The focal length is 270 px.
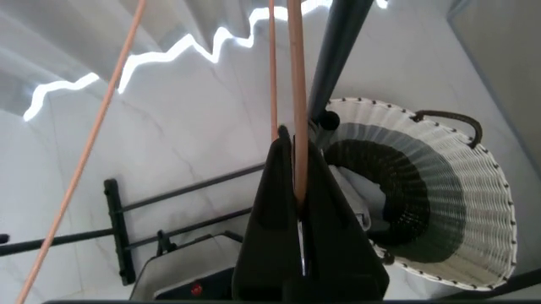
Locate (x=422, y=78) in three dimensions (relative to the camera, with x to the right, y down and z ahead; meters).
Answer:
(0.597, -0.280, 1.070)

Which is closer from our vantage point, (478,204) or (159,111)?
(478,204)

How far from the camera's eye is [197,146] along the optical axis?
1073 millimetres

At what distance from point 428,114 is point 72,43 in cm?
107.1

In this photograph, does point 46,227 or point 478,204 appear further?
point 46,227

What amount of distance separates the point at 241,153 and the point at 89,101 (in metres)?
0.674

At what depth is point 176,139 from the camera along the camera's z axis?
1.082 m

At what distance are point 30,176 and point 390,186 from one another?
1410mm

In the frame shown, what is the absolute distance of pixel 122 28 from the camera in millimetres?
937

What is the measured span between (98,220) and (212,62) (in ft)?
2.523

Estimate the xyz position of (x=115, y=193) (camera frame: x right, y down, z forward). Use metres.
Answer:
(-0.597, 0.168, 1.044)

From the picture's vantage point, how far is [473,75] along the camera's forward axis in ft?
3.474

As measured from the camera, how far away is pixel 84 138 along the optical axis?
110.0 centimetres

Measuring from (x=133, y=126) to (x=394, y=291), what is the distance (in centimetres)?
114.7

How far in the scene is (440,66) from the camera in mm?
1072

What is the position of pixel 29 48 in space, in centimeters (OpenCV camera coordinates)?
(-79.3, -33.3, 88.4)

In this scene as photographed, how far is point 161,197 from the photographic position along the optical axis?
40.91 inches

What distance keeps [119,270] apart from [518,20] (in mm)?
1631

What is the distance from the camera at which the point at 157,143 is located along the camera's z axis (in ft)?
3.554

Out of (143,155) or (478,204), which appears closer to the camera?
(478,204)

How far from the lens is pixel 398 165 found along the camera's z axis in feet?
3.101
